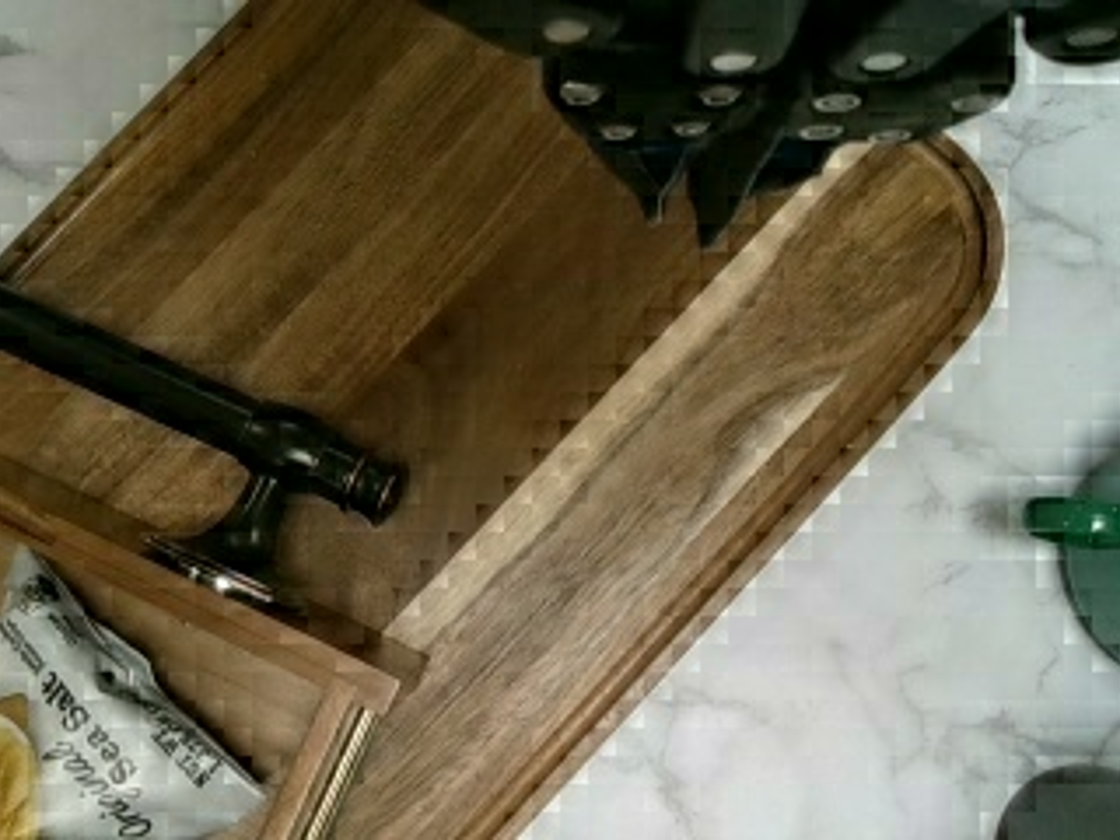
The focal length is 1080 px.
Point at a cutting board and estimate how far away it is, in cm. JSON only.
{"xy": [344, 229], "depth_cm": 45.1}
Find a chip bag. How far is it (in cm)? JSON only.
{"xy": [36, 743], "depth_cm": 36.1}
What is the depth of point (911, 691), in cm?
42.3
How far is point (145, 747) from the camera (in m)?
0.36
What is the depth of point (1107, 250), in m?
0.44
